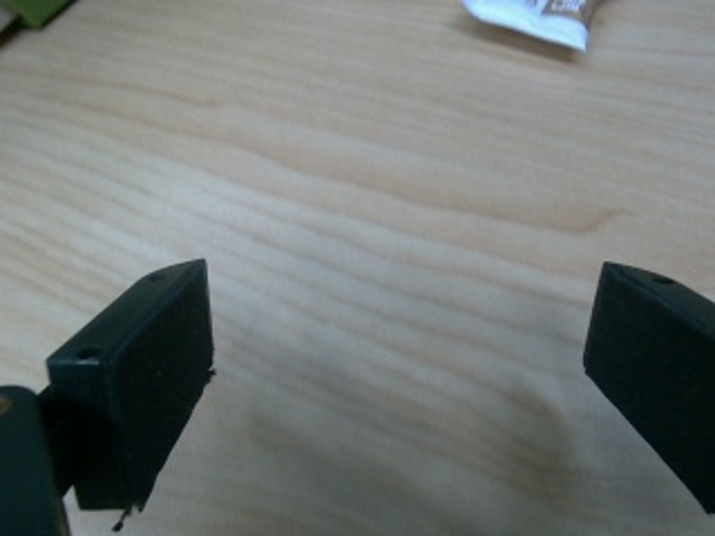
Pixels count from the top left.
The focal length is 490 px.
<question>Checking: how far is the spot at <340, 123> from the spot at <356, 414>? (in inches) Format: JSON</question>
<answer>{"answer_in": 3.8}</answer>
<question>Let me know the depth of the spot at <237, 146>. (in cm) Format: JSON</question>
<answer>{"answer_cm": 15.8}</answer>
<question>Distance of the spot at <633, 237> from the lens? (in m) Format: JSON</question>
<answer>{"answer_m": 0.136}</answer>
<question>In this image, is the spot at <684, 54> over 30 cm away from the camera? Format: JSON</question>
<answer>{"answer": false}</answer>
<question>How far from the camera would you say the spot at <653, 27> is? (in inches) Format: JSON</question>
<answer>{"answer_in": 7.4}</answer>
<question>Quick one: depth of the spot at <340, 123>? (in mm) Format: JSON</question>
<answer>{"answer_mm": 163}</answer>
